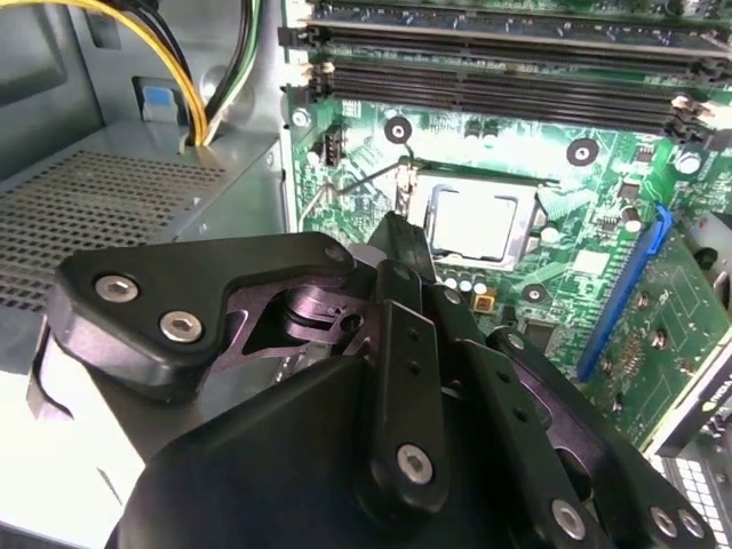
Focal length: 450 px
the spot at <711, 114> depth (from camera):
5.9 inches
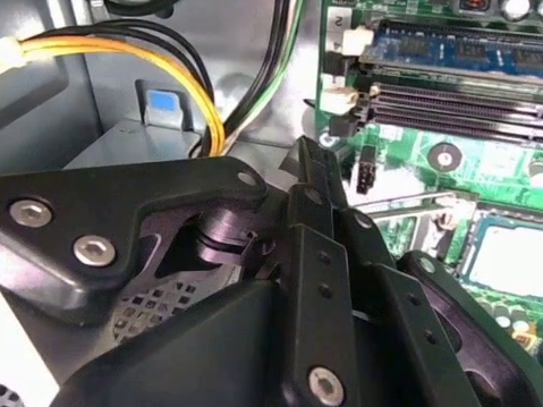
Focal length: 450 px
the spot at <54, 361> depth (from camera):
2.5 inches
